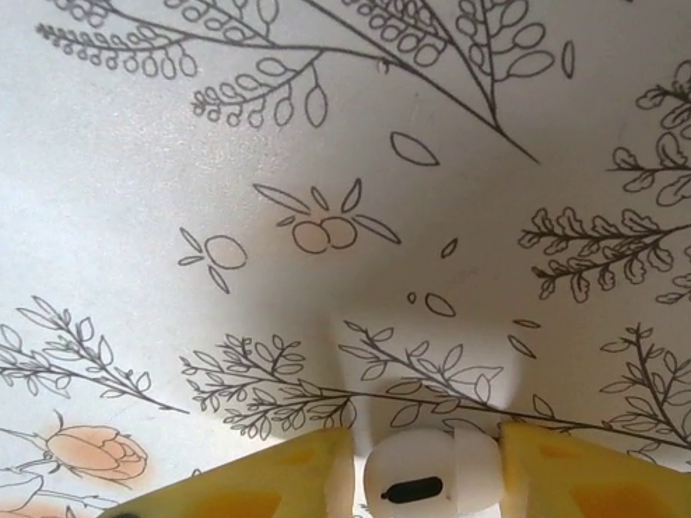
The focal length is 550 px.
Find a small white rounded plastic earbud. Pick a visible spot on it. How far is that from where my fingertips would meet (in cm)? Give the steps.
Where the fingertips would meet: pixel (425, 451), depth ≈ 9.3 cm
Small white rounded plastic earbud: pixel (428, 478), depth ≈ 8.6 cm
Ahead = object depth − fingertip depth = 8.6 − 9.3 = -0.7 cm
Right of the fingertips ≈ 0.0 cm
Down from the fingertips ≈ 0.2 cm
Total distance = √(ahead² + right² + down²) = √((-0.7)² + 0.0² + 0.2²) = 0.7 cm
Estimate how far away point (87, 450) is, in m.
0.102
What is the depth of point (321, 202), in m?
0.071
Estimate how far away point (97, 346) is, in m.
0.087
